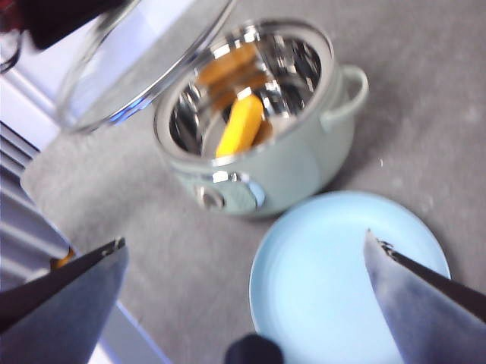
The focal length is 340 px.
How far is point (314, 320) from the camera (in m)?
0.353
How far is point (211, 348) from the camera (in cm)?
38.4
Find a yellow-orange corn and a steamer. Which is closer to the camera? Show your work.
Yellow-orange corn: pixel (239, 125), depth ≈ 45.1 cm
Steamer: pixel (304, 162), depth ≈ 37.1 cm
Compare the depths: 37.1 < 45.1
Closer to the camera: steamer
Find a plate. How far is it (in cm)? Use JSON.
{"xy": [342, 281], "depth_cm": 36.5}
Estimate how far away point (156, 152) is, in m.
0.622
